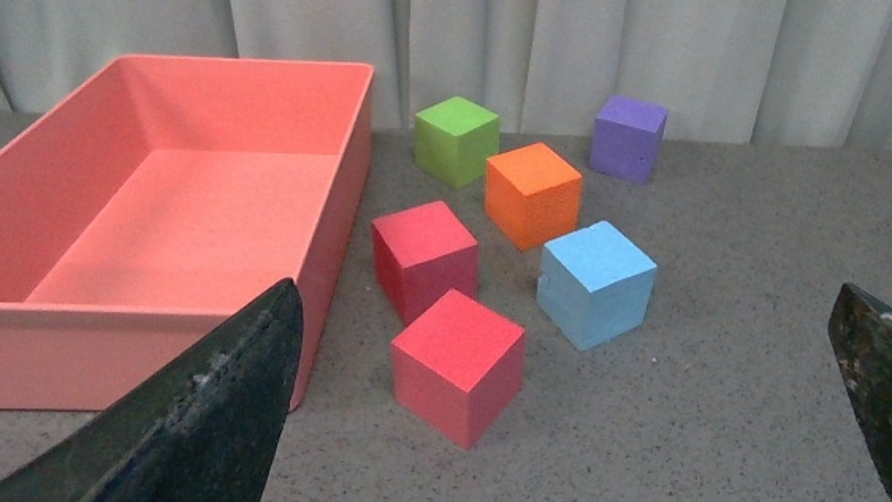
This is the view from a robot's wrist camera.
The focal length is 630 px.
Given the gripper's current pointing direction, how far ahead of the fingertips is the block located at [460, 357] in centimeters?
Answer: 19.3 centimetres forward.
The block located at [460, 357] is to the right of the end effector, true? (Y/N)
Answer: N
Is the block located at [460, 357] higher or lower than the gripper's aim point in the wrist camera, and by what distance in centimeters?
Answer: 20.5 centimetres down.
